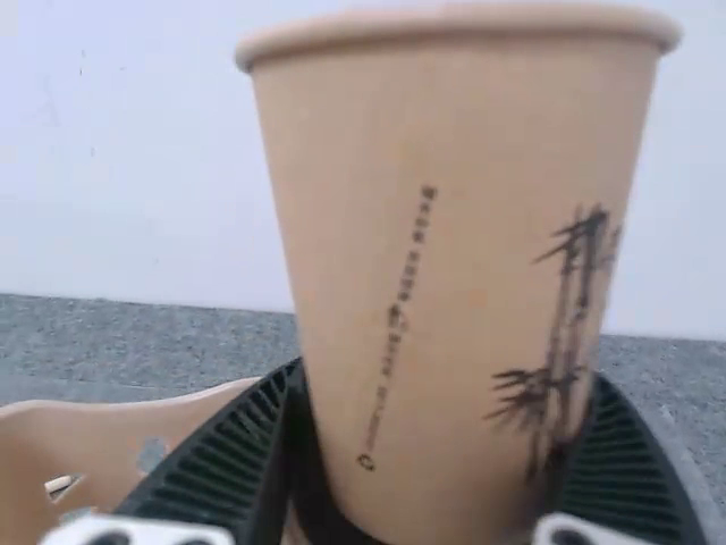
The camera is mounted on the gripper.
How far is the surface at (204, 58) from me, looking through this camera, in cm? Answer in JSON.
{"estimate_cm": 30.2}
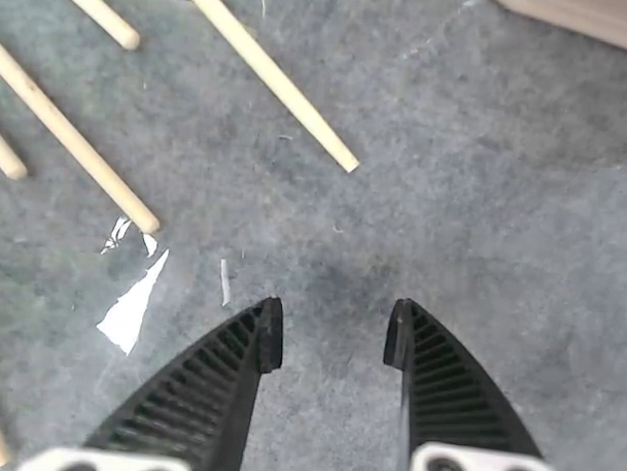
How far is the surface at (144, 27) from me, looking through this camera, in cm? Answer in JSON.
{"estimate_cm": 13.4}
